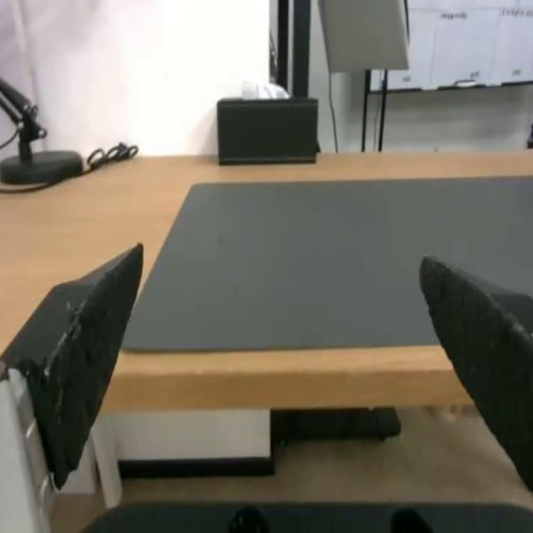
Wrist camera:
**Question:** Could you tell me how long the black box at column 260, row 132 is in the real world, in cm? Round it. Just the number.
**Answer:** 20

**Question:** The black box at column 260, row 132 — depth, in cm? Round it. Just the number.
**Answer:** 73

